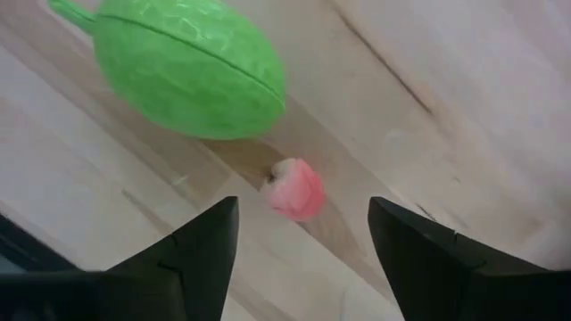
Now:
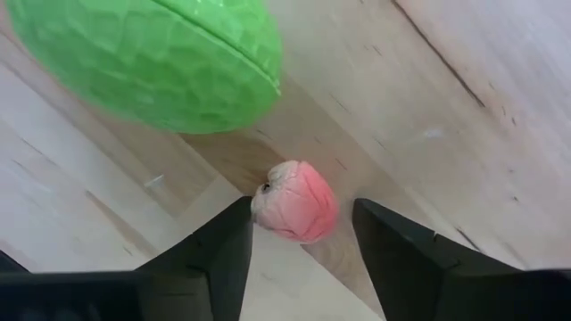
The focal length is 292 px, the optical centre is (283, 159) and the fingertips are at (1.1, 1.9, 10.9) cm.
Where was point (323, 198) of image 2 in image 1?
[315, 185]
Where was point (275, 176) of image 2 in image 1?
[277, 170]
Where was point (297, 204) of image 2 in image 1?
[295, 190]
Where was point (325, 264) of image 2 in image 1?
[318, 238]
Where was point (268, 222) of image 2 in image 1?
[275, 202]
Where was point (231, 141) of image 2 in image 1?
[243, 145]
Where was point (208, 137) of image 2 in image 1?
[225, 142]
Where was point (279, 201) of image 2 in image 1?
[282, 188]
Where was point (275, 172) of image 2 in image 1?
[277, 167]
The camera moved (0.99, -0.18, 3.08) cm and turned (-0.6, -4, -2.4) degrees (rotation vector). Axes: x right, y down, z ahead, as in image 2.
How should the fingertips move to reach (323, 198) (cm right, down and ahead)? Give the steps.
In image 1: (315, 185)
Lens distortion: small, but the parallax is too slight for a reliable depth
Depth ≈ 9.6 cm
Right of the camera = (x - centre x) * depth / focal length = (323 - 283) * 9.6 / 292 = 1.3 cm
Down from the camera = (y - centre y) * depth / focal length = (198 - 159) * 9.6 / 292 = 1.3 cm
Offset = (right, down, depth) - fingertips = (1.3, 1.3, 9.6) - (1.1, 1.9, 10.9) = (0.2, -0.6, -1.3) cm
Between the fingers? yes
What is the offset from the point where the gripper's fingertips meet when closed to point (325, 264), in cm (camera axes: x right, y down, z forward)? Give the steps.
In image 1: (318, 238)
Lens distortion: small
Without the rotation = (318, 238) rotated by (0.6, 4, 2.4) degrees = (335, 237)
Parallax in y = 237 - 264 = -27 px
Pixels from centre = 237 - 159 = 78 px
Depth = (focal length * move down - pixels from centre * move ahead) / parallax = (292 * (-0.18) - 78 * 3.08) / (-27) = (-52.56 - 240.24) / (-27) = -292.8 / (-27) = 10.8 cm
Right of the camera = (x - centre x) * depth / focal length = (325 - 283) * 10.8 / 292 = 1.6 cm
Down from the camera = (y - centre y) * depth / focal length = (264 - 159) * 10.8 / 292 = 3.9 cm
Offset = (right, down, depth) - fingertips = (1.6, 3.9, 10.8) - (1.1, 1.9, 10.9) = (0.5, 2.0, -0.1) cm
Between the fingers? no
